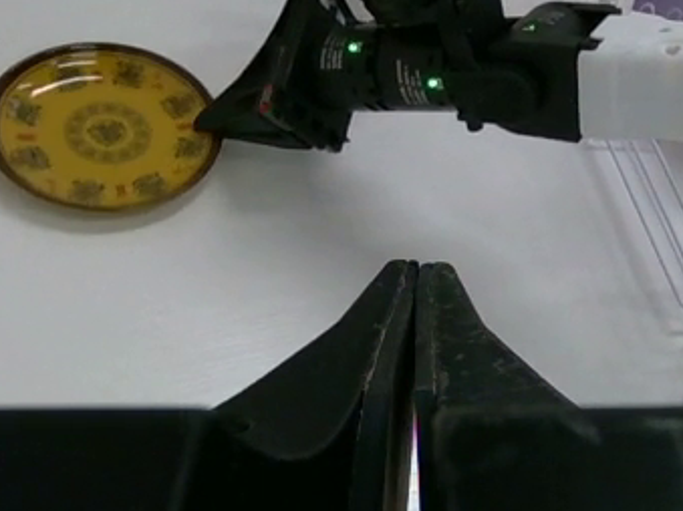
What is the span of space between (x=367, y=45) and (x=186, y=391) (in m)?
0.226

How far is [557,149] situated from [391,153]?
0.492 ft

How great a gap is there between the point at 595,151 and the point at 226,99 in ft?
1.038

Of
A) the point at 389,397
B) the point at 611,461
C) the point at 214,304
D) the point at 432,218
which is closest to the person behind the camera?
the point at 611,461

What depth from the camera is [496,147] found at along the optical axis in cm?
63.3

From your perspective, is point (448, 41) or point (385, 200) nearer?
point (448, 41)

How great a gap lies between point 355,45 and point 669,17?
1.137 feet

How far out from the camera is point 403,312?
0.402 ft

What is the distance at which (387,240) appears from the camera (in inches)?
21.61

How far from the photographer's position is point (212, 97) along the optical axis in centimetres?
58.8

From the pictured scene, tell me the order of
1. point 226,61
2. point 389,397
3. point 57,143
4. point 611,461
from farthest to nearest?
point 226,61
point 57,143
point 389,397
point 611,461

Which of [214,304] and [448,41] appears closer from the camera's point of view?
[448,41]

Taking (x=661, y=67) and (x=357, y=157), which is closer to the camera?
(x=661, y=67)

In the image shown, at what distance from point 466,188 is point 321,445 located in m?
0.546

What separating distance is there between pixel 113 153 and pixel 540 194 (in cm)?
31.5

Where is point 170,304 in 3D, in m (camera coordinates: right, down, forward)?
(-0.100, 0.028, 0.488)

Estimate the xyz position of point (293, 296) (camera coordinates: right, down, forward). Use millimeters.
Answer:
(-29, 25, 507)

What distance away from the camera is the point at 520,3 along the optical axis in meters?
0.790

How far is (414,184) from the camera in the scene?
0.588 meters

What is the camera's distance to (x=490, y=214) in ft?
1.921

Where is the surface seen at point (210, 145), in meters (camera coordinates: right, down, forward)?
(-0.089, -0.077, 0.556)

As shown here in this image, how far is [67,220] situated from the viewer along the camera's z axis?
51.2 centimetres

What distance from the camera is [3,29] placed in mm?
604
